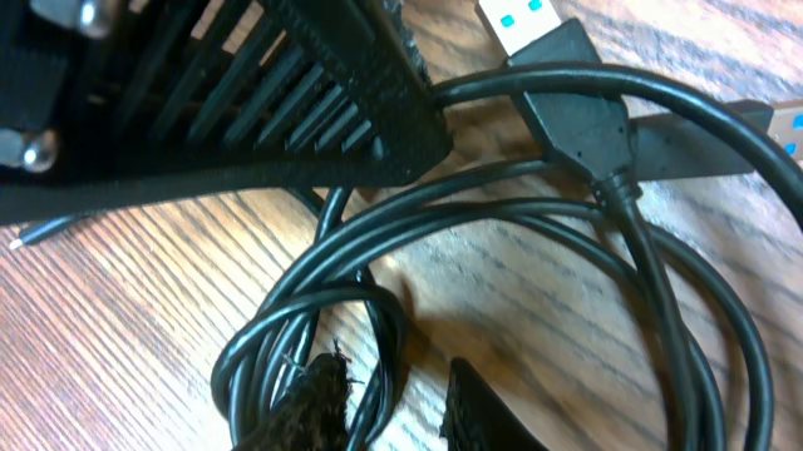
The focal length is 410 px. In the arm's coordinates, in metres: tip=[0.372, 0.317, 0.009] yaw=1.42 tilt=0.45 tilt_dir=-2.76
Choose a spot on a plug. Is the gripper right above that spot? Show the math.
Plug: pixel (575, 120)
Going straight down, the gripper lands at: (409, 353)
Gap right in the image ~ 0.035 m
Gap up in the image ~ 0.054 m
Image right, in the arm's axes = (cos(yaw), sin(yaw)) = (cos(1.42), sin(1.42)) = (0.150, 0.989)
Image up, in the arm's axes = (-sin(yaw), cos(yaw)) = (-0.989, 0.150)
Move = gap right * image right + gap up * image up = 0.035 * (0.150, 0.989) + 0.054 * (-0.989, 0.150) = (-0.048, 0.043) m
New position = tip + move = (0.372, 0.317) + (-0.048, 0.043) = (0.324, 0.360) m
Distance to move = sqrt((-0.048)**2 + 0.043**2) = 0.064 m
Lined up (within 0.02 m)? 0.064 >= 0.02, so no
